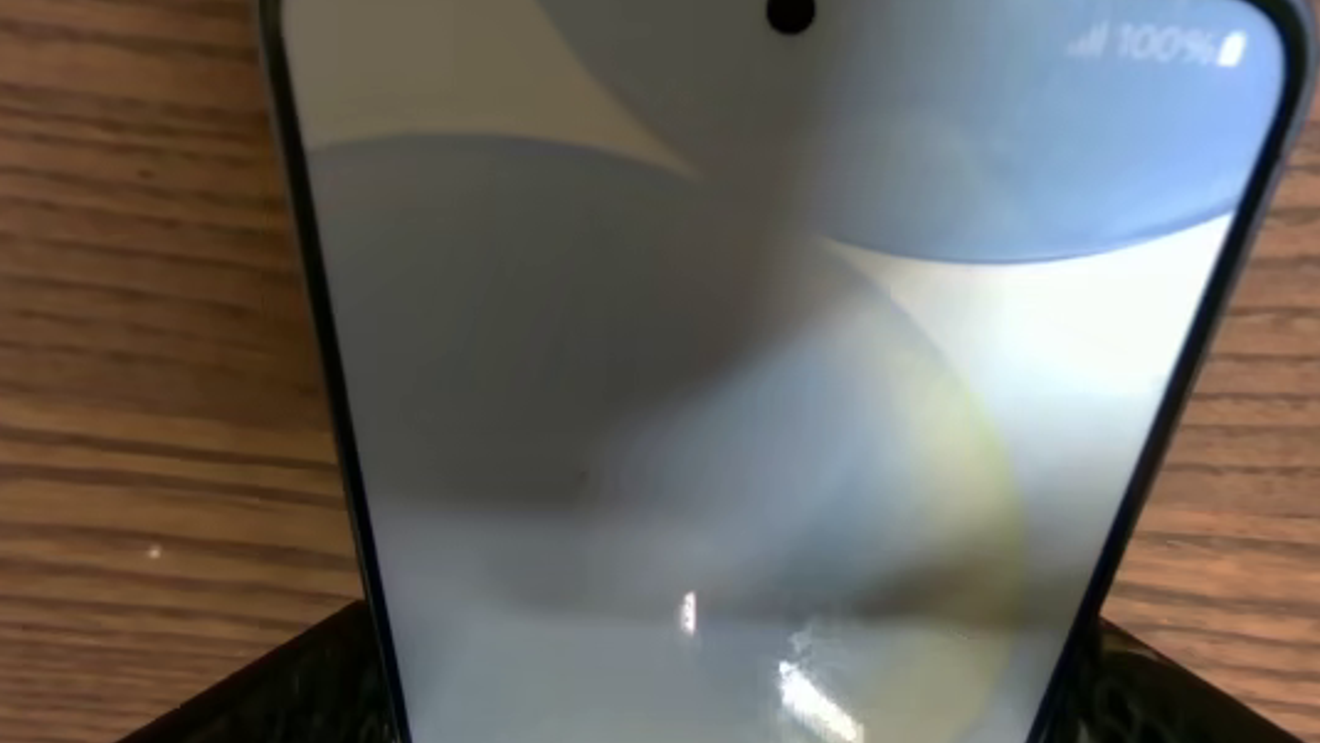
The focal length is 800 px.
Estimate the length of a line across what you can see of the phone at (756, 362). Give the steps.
Actual span ≈ 7.9 cm
Edge pixels: (324, 362), (1195, 362)
Apparent span = 1195 - 324 = 871 px
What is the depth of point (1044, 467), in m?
0.077
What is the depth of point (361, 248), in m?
0.068
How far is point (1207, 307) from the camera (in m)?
0.070
